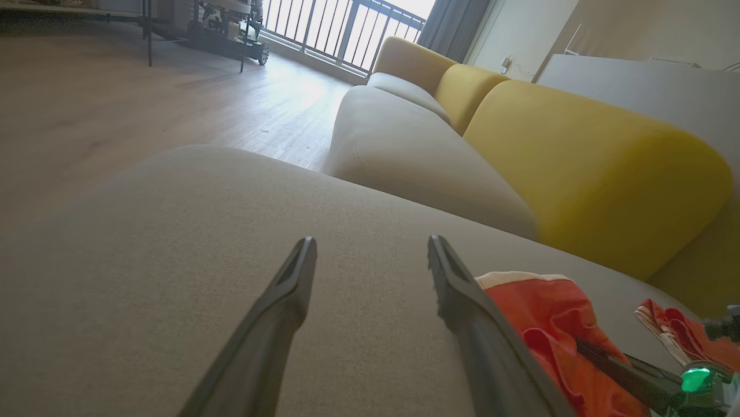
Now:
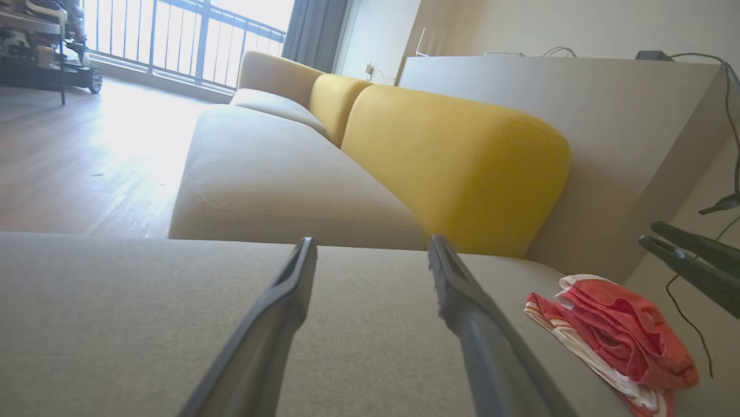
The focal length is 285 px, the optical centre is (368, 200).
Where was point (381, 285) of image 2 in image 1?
[504, 251]
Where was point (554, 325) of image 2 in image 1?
[663, 331]
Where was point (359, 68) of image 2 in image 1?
[496, 61]
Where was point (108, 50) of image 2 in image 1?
[274, 28]
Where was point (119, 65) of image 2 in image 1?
[280, 42]
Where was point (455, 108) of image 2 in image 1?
[601, 113]
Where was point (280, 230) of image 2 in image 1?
[413, 196]
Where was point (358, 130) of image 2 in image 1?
[483, 123]
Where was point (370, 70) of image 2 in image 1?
[507, 64]
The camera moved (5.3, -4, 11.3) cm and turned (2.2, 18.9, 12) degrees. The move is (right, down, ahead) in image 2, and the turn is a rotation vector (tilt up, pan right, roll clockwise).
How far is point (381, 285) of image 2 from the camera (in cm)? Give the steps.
In image 1: (504, 251)
Lens distortion: small
Corrected for the turn = (504, 251) rotated by (-2.2, -18.9, -12) degrees = (410, 239)
Parallax in y = 239 − 285 = -46 px
Pixels from centre = 239 − 200 = 39 px
Depth = (focal length × move down − pixels from centre × move ahead) / parallax = (285 × (-4) − 39 × 11.3) / (-46) = (-1140 − 440.7) / (-46) = -1580.7 / (-46) = 34.4 cm
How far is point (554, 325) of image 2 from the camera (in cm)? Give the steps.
In image 1: (663, 331)
Lens distortion: too large to triangulate
Estimated depth ≈ 36.0 cm
